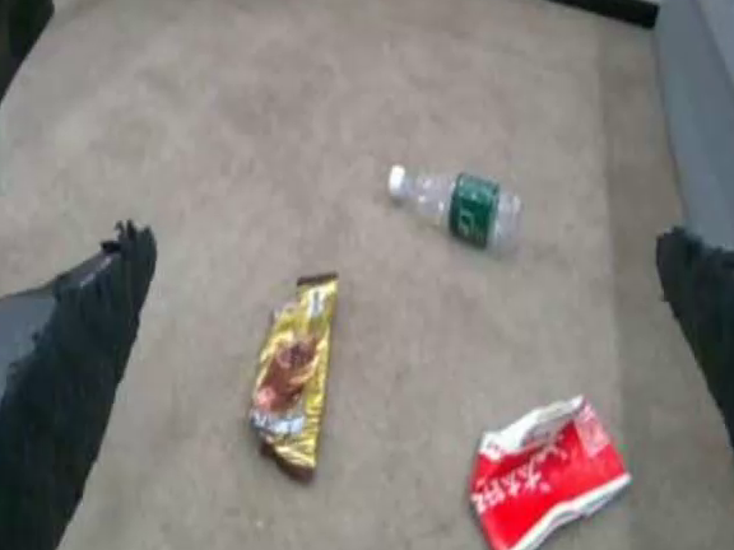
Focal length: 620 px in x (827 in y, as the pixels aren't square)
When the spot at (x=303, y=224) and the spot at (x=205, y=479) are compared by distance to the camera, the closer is the spot at (x=205, y=479).
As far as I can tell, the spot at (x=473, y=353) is 70.5 centimeters from the camera.
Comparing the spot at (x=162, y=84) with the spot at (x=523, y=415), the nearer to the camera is the spot at (x=523, y=415).
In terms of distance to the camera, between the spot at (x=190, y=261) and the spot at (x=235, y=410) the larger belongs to the spot at (x=190, y=261).
